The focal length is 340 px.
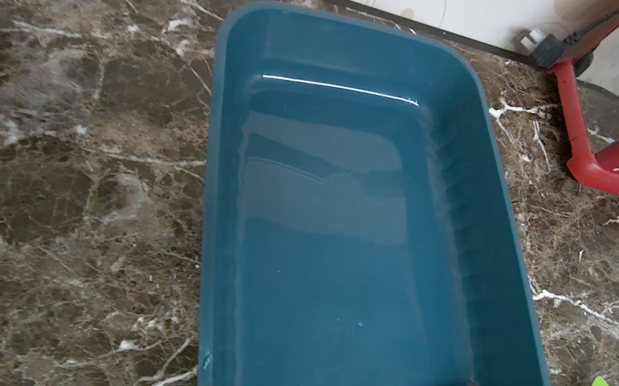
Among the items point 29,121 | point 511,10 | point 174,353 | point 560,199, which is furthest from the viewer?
point 511,10

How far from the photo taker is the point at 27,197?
0.266 metres

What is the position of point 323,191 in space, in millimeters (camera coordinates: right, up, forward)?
(14, 1, 319)

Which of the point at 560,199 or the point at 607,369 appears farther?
the point at 560,199

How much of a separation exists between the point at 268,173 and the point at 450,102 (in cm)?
20.4

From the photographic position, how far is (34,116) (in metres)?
0.287

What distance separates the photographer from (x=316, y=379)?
0.261 meters

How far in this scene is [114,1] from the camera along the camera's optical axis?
34.1cm

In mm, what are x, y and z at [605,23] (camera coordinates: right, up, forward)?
(366, 195, 394)

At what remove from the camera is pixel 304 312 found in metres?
0.276

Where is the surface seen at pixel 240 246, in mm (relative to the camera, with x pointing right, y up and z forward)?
(-55, -42, 283)

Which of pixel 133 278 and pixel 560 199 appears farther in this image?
pixel 560 199

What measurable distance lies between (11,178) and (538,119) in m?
0.565

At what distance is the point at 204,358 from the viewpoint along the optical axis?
0.617 feet

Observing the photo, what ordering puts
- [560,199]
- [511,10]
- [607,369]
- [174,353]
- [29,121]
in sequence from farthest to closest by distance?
[511,10] → [560,199] → [607,369] → [29,121] → [174,353]

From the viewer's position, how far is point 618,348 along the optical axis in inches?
13.70

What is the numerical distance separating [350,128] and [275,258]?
0.149 meters

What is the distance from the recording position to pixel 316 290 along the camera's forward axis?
0.935 ft

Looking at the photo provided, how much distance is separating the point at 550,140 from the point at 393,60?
0.267 meters

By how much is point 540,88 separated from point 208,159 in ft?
1.574

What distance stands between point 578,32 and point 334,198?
393 millimetres

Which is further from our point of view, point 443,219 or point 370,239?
point 443,219

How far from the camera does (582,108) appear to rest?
0.450m
